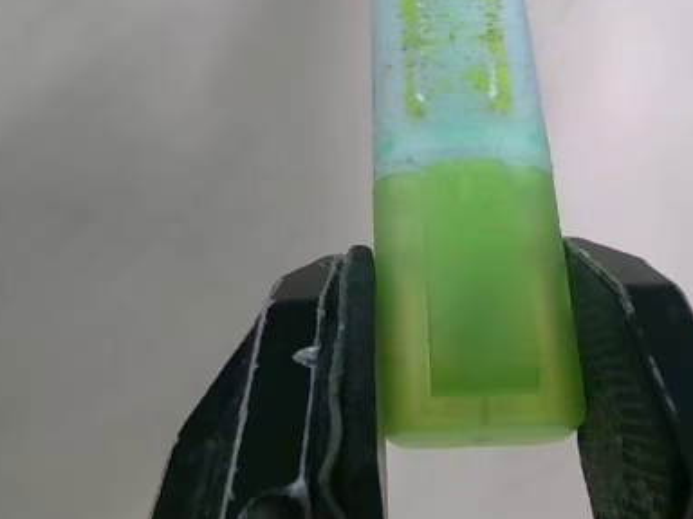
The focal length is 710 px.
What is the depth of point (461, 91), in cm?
9.8
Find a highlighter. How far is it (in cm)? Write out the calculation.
Pixel: (461, 143)
Endpoints: (374, 138), (545, 133)
Size in pixels = √((545 - 374)² + (138 - 133)²) = 171 px
True size ≈ 2.3 cm
Depth = focal length × true size / size in pixels = 710 × 2.3 / 171 = 9.5 cm
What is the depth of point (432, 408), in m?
0.079
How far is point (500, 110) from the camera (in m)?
0.097
